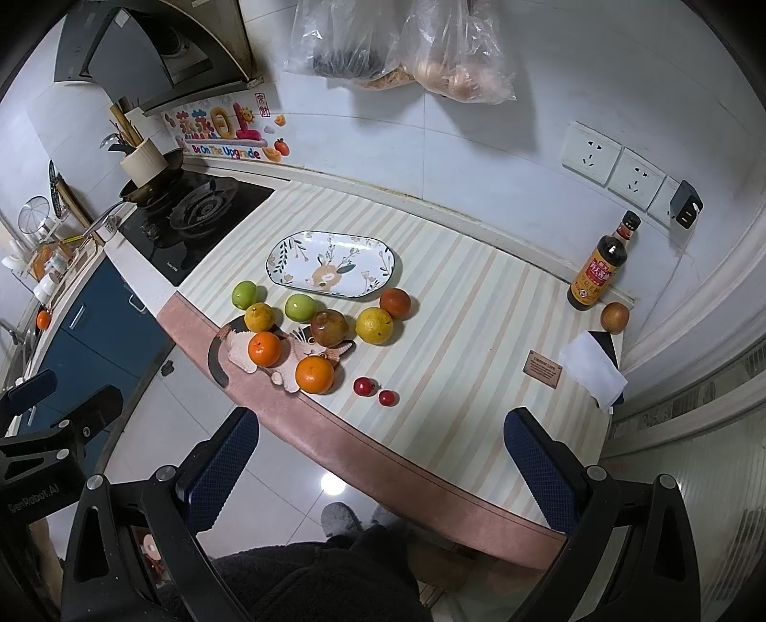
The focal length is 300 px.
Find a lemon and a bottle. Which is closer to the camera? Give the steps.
Lemon: at (373, 322), depth ≈ 47.6 cm
Bottle: at (610, 253), depth ≈ 38.5 cm
Comparison: 38.5 < 47.6
Answer: bottle
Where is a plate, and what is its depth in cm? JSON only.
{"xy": [333, 264], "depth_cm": 60.6}
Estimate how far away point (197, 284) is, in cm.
62.2
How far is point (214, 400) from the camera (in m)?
1.279
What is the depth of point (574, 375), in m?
0.459
